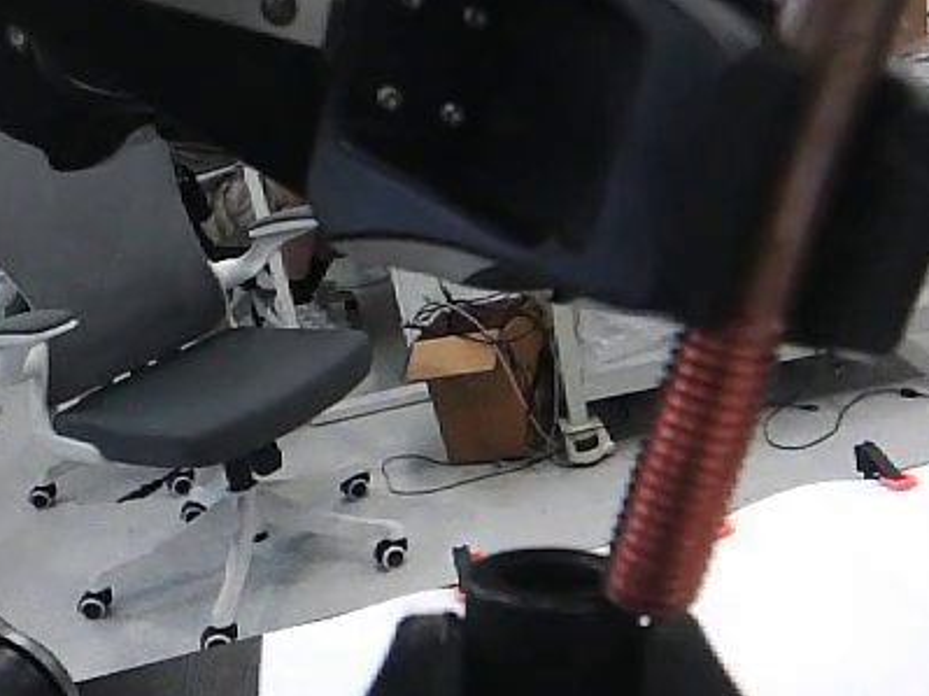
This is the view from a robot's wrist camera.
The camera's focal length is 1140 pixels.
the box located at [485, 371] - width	0.27m
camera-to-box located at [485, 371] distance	2.39m
